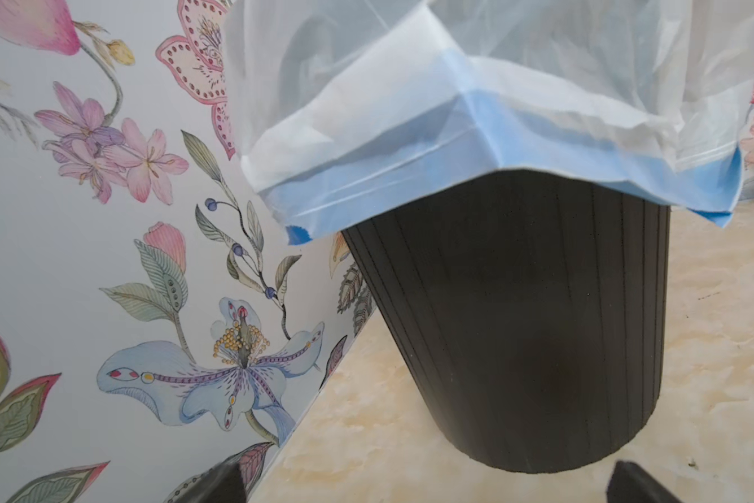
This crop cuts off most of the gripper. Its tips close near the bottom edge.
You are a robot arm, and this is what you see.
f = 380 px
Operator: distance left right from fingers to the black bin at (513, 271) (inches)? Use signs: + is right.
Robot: +1.5
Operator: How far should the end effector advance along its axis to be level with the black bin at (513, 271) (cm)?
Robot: 8.4
